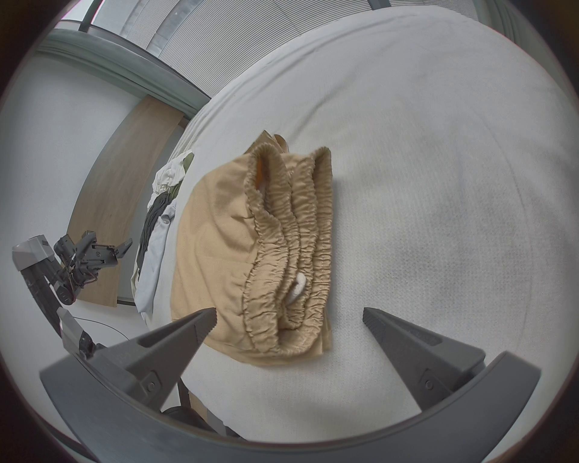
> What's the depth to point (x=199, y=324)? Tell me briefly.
Maybe 7.0 cm.
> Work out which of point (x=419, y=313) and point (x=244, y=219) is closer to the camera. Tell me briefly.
Going with point (x=419, y=313).
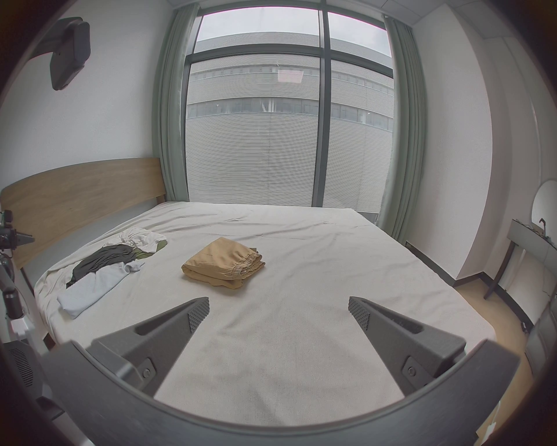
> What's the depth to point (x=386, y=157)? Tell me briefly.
Maybe 124.3 cm.
